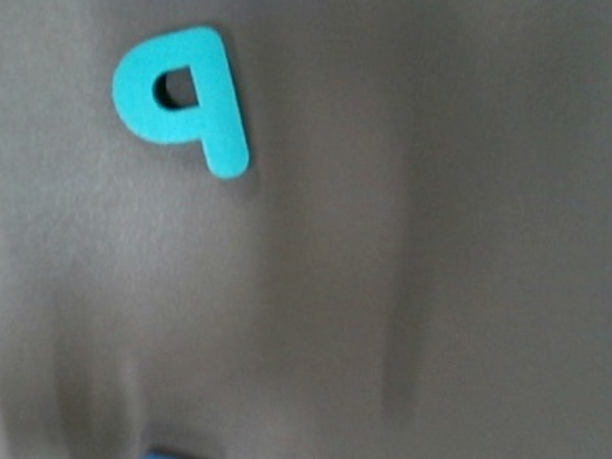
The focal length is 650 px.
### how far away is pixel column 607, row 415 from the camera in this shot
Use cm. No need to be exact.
roughly 16 centimeters

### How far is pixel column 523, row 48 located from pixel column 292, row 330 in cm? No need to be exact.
roughly 8 centimeters

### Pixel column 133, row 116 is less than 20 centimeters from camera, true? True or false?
true

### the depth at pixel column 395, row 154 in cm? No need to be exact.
roughly 14 centimeters

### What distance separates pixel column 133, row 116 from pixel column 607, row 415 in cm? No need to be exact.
roughly 13 centimeters

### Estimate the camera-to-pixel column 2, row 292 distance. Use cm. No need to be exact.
roughly 14 centimeters

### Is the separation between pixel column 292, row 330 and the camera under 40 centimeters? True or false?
true

